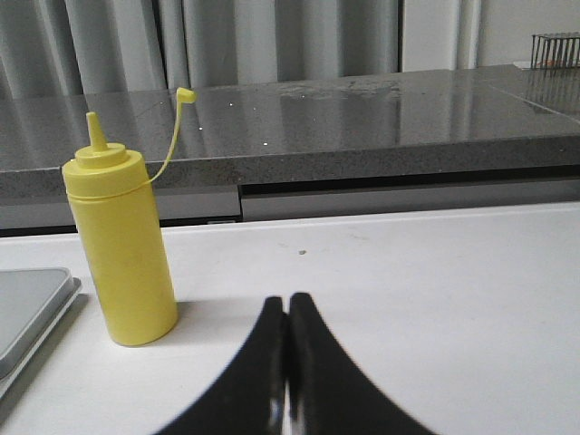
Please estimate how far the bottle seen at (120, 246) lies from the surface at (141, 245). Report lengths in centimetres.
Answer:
1.7 cm
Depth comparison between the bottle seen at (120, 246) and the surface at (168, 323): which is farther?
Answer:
It's the surface at (168, 323).
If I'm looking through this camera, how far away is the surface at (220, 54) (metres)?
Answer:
About 1.153 m from the camera.
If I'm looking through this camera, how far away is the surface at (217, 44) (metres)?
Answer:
It's roughly 1.139 m from the lens.
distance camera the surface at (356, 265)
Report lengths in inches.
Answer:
Close to 19.5 in.
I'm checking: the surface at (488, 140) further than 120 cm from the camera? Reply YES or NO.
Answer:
NO
